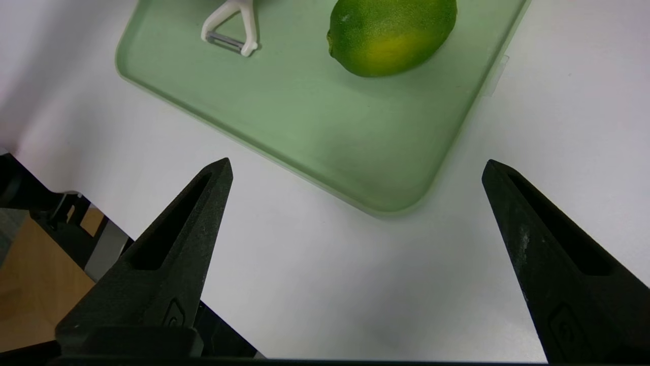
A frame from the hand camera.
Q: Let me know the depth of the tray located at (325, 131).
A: Roughly 10.6 in.
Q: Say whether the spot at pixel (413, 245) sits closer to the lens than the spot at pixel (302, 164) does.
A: yes
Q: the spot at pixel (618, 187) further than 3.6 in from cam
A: yes
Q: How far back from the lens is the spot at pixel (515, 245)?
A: The depth is 3.6 in.
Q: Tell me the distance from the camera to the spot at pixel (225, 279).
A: The spot at pixel (225, 279) sits about 11.3 in away.
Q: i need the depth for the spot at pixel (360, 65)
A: It's 8.7 in away.
